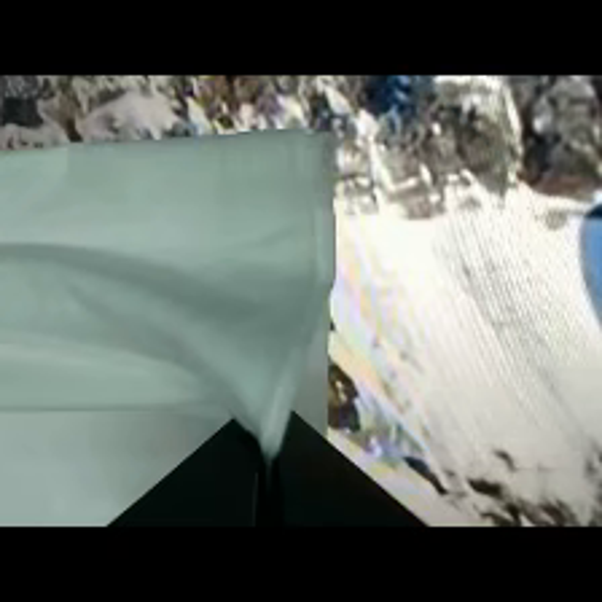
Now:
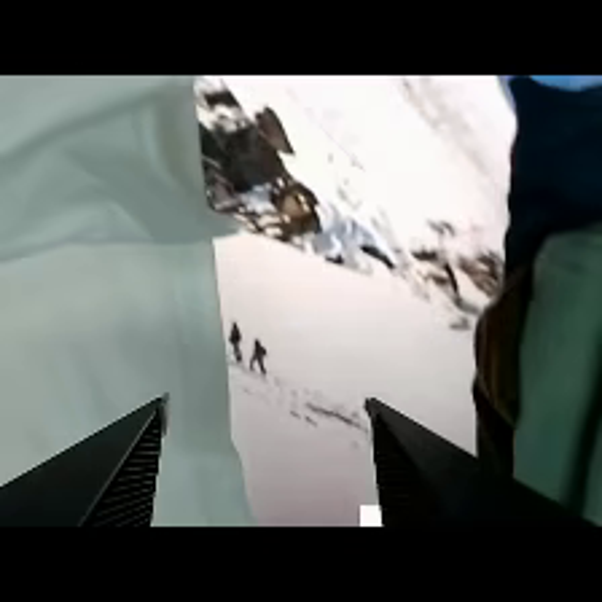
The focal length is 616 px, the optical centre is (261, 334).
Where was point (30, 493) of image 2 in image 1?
on the gripper
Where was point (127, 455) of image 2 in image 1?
on the gripper
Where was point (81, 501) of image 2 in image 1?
on the gripper
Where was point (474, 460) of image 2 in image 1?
on the gripper
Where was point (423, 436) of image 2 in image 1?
on the gripper
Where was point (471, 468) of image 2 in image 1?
on the gripper
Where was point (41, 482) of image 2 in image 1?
on the gripper
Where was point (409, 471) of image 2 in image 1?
on the gripper
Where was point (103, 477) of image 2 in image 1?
on the gripper
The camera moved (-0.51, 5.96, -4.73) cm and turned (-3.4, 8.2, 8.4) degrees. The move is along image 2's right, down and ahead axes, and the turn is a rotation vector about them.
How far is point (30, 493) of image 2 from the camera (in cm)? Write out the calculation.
Same point in image 1: it moves with the camera, so can't triangulate
Depth by eye ≈ 13.6 cm
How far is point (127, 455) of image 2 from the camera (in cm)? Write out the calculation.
Same point in image 1: it moves with the camera, so can't triangulate
Depth by eye ≈ 17.3 cm
